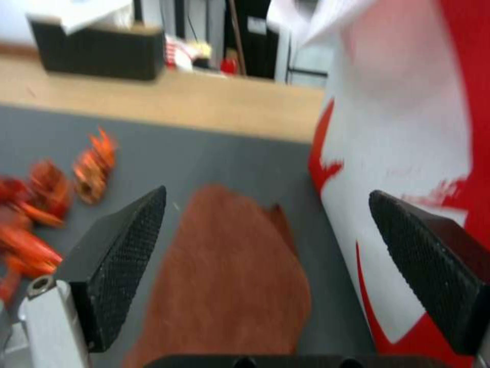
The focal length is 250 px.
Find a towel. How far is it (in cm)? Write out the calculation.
Location: (229, 276)
Opposite edges: (159, 270), (302, 326)
Apparent size = √((302 − 159)² + (326 − 270)²) = 154 px
Actual size ≈ 11.5 cm
Distance from the camera = focal length × actual size ÷ apparent size = 250 × 11.5 ÷ 154 = 18.7 cm
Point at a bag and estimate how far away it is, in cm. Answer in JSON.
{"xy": [403, 133], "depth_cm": 14.5}
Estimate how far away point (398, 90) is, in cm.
14.7
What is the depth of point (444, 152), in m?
0.122
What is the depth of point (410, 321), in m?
0.147
